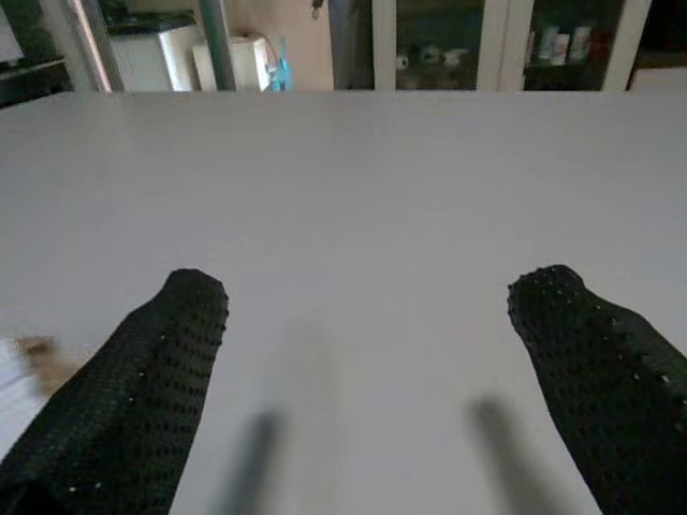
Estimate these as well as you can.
From where this photo was taken, how far away is the spot at pixel (644,449) (cm)?
6.4
How far off is the spot at pixel (473,406) from whoever took this picture (cm)?
15.2
Is the spot at pixel (282,216) less than 23 cm from the camera? Yes or no?
no
Estimate the true distance between the spot at pixel (451,439) and the spot at pixel (485,20). (Unit: cm)
122.3
Please compute the straight-line distance between the spot at pixel (473,406) and the spot at pixel (194,207). (Unit: cm)
23.0
Report the depth difference of the spot at pixel (194,207) with respect to the spot at pixel (228,249). (Unit: cm)
5.2
